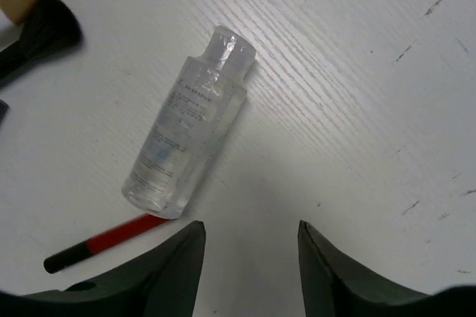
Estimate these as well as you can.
Input: From the viewpoint of someone looking out from the camera, is the red pencil near <114, 237> on their left or right?
Output: Left.
Input: Moving sideways, through which edge could the red pencil near <114, 237> leave the frame only after the longer trip: left or right?
Output: Right.
